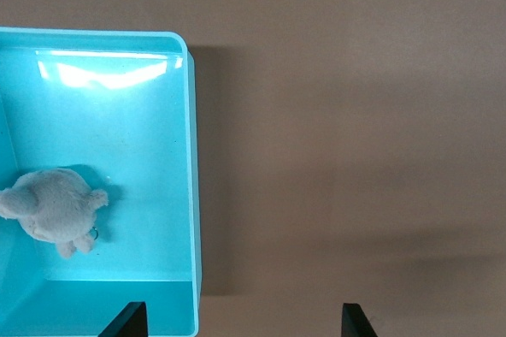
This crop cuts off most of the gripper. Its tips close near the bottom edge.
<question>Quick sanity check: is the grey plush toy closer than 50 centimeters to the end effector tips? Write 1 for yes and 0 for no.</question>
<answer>1</answer>
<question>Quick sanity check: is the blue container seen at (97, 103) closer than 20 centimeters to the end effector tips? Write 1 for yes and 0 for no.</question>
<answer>0</answer>
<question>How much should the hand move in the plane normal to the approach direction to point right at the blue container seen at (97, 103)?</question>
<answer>18.4 centimeters left; 15.1 centimeters up</answer>
